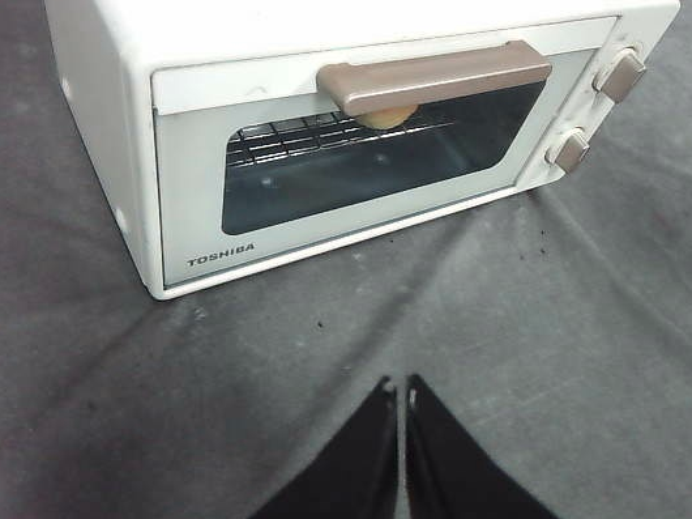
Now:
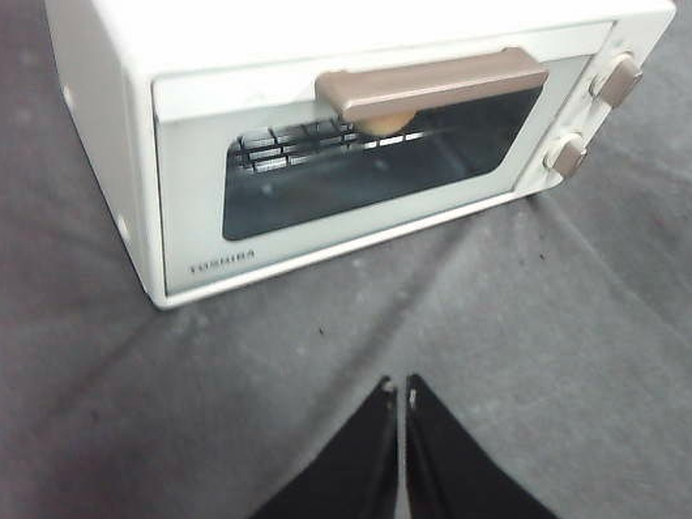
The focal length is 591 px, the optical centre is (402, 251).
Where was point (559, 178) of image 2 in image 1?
[560, 173]
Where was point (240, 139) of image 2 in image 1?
[241, 132]
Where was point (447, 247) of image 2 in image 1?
[447, 241]
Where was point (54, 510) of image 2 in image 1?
[51, 502]
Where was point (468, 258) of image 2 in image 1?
[468, 252]
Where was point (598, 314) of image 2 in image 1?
[598, 310]
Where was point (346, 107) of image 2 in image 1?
[347, 101]
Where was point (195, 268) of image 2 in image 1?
[194, 261]
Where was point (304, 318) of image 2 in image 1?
[304, 311]
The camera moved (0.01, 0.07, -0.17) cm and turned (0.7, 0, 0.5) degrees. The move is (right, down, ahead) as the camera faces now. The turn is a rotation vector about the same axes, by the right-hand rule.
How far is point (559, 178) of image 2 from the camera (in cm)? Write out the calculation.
In image 1: (560, 173)
Lens distortion: small
With the camera's turn undone = (560, 173) rotated by (-0.7, 0, -0.5) degrees = (559, 179)
Shift in y = 179 − 178 = 1 px, too small to triangulate
Depth ≈ 53.2 cm
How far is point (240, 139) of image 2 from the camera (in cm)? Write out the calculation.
In image 1: (241, 132)
Lens distortion: small
With the camera's turn undone = (241, 132) rotated by (-0.7, 0, -0.5) degrees = (240, 141)
Shift in y = 141 − 139 = 2 px, too small to triangulate
Depth ≈ 29.3 cm
